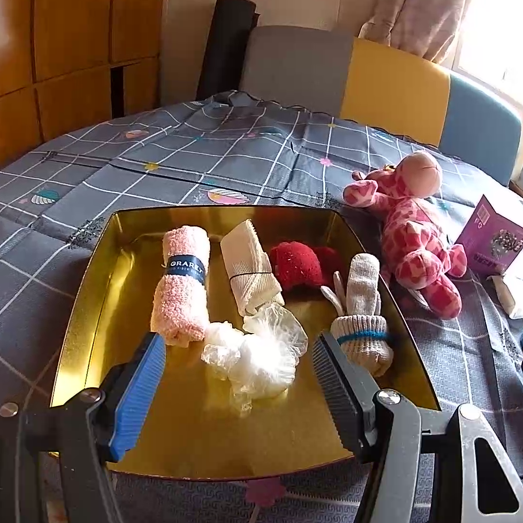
For the rolled pink towel, is its width over 20 millimetres?
A. No
B. Yes
=> B
dist the white knitted glove at (363, 309) to the rolled pink towel at (183, 290)?
A. 16 millimetres
B. 73 millimetres
C. 34 millimetres
D. 159 millimetres
=> D
Find the real distance, not the image one, between the rolled white cloth at (248, 266) and the gold tray at (97, 290).
A. 155 millimetres
B. 236 millimetres
=> A
